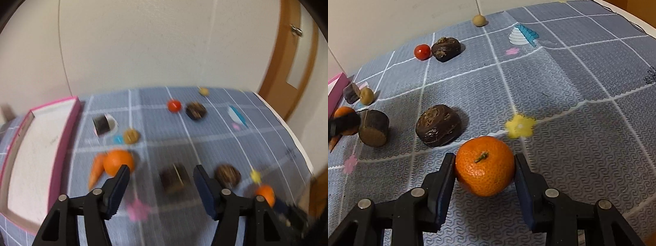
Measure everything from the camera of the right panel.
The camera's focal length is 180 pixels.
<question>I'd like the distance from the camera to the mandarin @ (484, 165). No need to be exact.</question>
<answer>The range from the camera to the mandarin @ (484, 165) is 10 cm.</answer>
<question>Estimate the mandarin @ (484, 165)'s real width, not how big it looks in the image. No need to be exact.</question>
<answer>Side to side, the width of the mandarin @ (484, 165) is about 4 cm.</answer>
